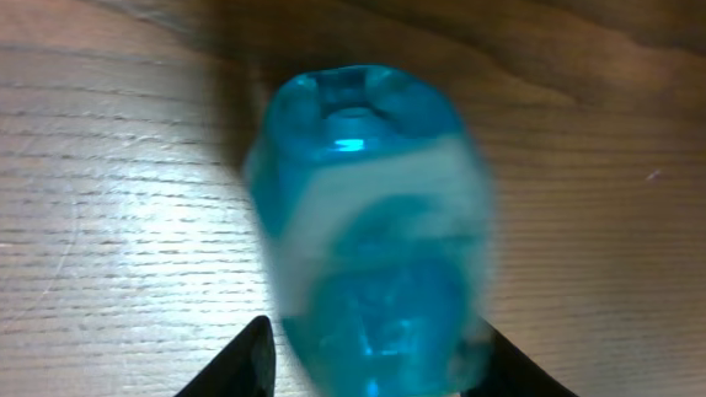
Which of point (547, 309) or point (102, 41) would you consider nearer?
point (102, 41)

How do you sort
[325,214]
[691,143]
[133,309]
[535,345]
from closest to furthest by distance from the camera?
[325,214]
[133,309]
[691,143]
[535,345]

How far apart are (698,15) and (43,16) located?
0.18 meters

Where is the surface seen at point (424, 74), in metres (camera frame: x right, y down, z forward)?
(0.020, -0.035, 0.112)

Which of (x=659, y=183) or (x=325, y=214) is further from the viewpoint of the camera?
(x=659, y=183)

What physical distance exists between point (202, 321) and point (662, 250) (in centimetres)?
18.2

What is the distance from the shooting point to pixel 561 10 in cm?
11.3

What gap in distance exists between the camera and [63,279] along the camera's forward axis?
114mm

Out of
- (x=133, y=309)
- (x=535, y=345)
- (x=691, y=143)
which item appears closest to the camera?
(x=133, y=309)

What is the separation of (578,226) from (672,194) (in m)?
0.04

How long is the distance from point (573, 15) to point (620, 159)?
5.5cm

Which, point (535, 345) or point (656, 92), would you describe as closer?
point (656, 92)

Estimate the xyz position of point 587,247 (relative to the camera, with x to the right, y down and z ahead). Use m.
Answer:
(0.091, 0.019, 0.153)

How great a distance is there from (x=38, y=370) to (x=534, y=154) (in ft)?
0.57

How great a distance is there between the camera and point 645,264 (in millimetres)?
165

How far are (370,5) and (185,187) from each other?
69mm

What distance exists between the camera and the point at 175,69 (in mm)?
98

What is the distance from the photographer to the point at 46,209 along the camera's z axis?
0.10 m

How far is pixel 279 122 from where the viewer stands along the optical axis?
9.8cm

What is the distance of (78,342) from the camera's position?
12.4cm

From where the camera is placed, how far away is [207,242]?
0.390ft

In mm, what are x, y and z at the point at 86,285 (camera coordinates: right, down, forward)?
(-78, 26, 116)

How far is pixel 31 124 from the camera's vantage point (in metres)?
0.10
